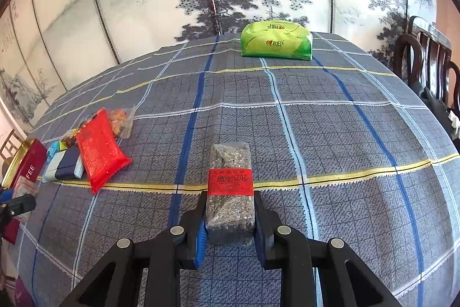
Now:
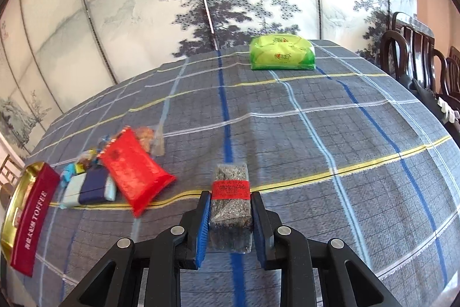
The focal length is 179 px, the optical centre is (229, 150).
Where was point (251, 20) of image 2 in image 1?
[257, 8]
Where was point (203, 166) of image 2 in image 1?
[159, 152]
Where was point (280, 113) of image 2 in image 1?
[255, 104]
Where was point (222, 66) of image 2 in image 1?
[214, 52]
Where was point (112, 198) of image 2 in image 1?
[79, 175]
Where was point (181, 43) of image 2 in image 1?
[184, 28]
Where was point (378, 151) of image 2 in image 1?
[368, 160]
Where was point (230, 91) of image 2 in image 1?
[210, 78]
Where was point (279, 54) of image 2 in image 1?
[271, 41]
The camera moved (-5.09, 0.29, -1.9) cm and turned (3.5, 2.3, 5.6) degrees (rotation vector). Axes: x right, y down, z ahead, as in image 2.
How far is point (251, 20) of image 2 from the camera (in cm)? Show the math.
Match in image 1: (257, 8)
Lens distortion: too large to triangulate
Depth by eye ≈ 55.6 cm
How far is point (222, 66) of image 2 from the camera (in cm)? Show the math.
Match in image 1: (214, 52)
Lens distortion: too large to triangulate
Depth by eye ≈ 38.9 cm
